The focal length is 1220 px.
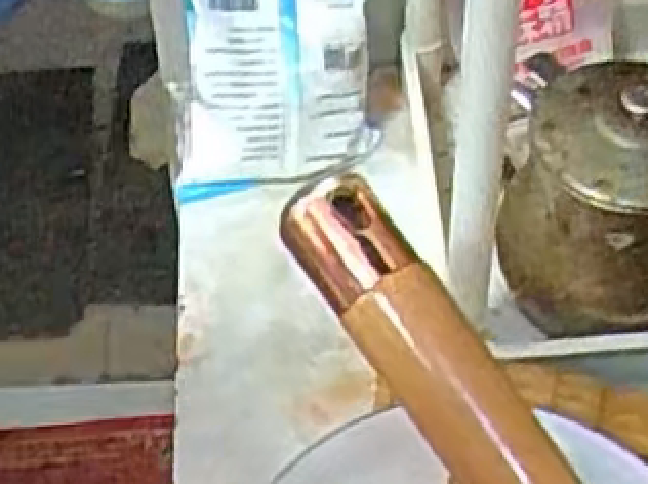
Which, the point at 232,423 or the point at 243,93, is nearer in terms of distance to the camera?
the point at 232,423

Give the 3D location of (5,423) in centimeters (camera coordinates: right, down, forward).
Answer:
(-37.4, 21.3, 142.5)

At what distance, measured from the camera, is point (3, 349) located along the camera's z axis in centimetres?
147.2

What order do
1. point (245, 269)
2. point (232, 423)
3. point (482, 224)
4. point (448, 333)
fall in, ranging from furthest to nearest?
point (245, 269), point (232, 423), point (482, 224), point (448, 333)

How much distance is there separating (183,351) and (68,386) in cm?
90.2

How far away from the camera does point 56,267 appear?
1772 millimetres

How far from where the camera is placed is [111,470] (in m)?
1.346

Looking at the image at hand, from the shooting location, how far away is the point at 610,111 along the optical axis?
0.502 m

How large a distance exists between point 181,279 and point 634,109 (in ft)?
0.774

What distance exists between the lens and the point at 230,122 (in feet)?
2.054

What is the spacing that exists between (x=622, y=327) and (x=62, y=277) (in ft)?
4.383

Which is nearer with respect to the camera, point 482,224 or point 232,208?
point 482,224

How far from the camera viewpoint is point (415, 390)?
0.363 m

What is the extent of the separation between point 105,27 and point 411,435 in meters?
1.456

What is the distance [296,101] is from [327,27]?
4.1cm

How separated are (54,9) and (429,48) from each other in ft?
4.392

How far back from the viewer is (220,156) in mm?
631

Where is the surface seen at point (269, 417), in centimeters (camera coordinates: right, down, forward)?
(-2.5, 7.9, 55.3)

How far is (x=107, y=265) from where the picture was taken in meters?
1.761

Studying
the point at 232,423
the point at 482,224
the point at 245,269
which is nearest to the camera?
the point at 482,224

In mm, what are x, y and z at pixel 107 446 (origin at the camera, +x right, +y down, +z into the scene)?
(-243, 229, 1373)

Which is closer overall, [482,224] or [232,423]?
[482,224]

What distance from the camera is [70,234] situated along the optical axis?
177.7 cm
